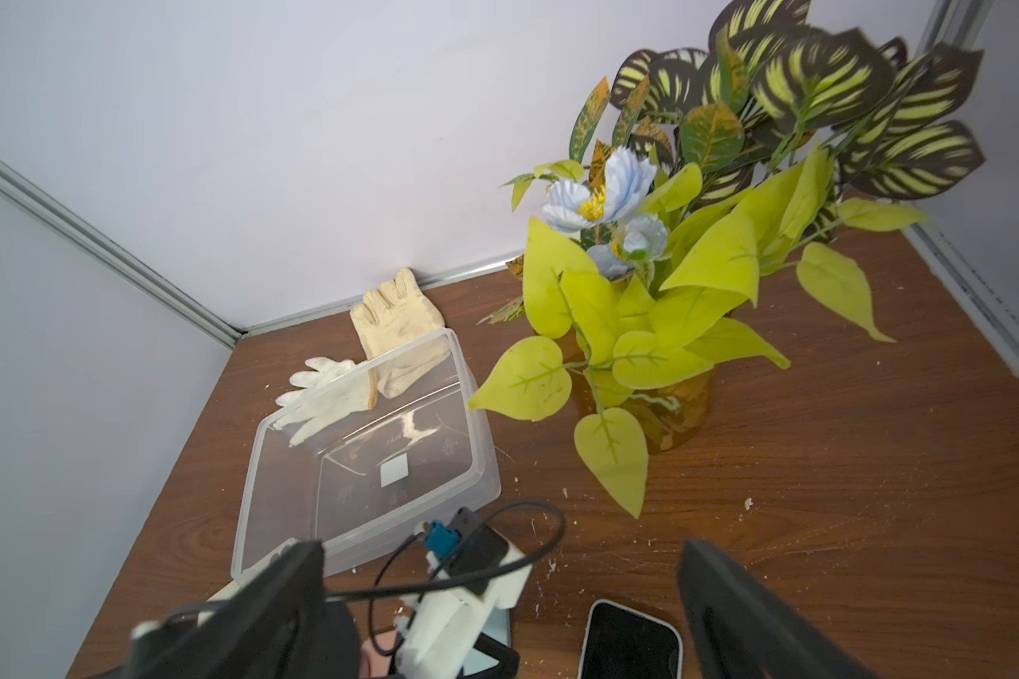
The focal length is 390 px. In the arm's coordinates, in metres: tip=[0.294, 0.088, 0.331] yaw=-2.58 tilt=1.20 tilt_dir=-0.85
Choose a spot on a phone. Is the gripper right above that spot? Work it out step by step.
Phone: pixel (628, 650)
Going straight down, the gripper lands at: (623, 658)
Offset right in the picture: about 0.005 m
Offset up in the picture: about 0.005 m
Picture right, in the arm's axes = (cos(yaw), sin(yaw)) = (cos(-2.58), sin(-2.58)) = (-0.846, -0.533)
Picture up, in the arm's axes = (-sin(yaw), cos(yaw)) = (0.533, -0.846)
Move = offset right * picture right + offset up * picture up = 0.005 * (-0.846, -0.533) + 0.005 * (0.533, -0.846) = (-0.002, -0.007) m
New position = tip + move = (0.294, 0.088) + (-0.002, -0.007) = (0.292, 0.081) m
Length of the move = sqrt((-0.002)^2 + (-0.007)^2) = 0.007 m
Lined up (within 0.02 m)? 0.007 < 0.02, so yes
